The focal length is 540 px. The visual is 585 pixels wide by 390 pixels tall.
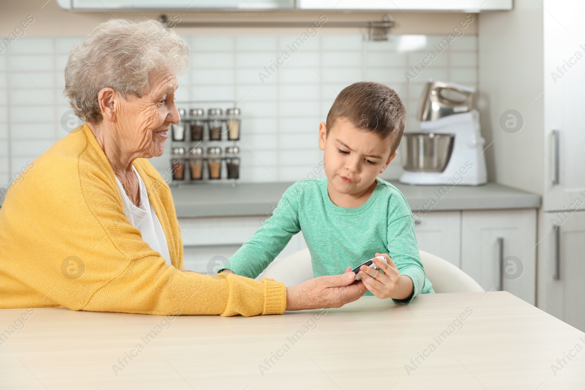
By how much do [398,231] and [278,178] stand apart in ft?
5.05

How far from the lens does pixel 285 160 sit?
263 cm

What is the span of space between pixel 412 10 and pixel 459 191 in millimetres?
781

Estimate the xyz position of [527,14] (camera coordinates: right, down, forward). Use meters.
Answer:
(0.95, -0.73, 2.18)

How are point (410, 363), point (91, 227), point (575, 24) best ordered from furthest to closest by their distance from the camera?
point (575, 24)
point (91, 227)
point (410, 363)

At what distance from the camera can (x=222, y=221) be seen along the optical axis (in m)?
2.05

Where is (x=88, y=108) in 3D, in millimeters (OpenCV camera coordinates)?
(-409, -174, 1081)

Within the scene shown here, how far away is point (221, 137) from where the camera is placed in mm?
2467

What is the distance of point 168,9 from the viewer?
2213 mm

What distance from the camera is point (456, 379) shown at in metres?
0.70

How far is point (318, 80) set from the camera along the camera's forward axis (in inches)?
102

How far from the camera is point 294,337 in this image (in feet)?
2.72

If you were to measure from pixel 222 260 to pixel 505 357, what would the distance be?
1.41 m

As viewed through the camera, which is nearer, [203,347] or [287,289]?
[203,347]

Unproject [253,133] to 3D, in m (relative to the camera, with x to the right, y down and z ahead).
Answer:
(-0.19, -0.30, 2.61)

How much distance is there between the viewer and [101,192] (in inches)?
36.8

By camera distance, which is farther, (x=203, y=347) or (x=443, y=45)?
(x=443, y=45)

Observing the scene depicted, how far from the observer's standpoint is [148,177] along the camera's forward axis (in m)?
1.33

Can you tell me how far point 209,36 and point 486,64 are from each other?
132 centimetres

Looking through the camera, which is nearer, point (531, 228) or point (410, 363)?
point (410, 363)

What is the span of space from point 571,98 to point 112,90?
1791 mm

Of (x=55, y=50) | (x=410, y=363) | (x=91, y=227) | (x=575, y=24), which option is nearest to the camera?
(x=410, y=363)

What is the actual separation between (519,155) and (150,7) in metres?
1.66
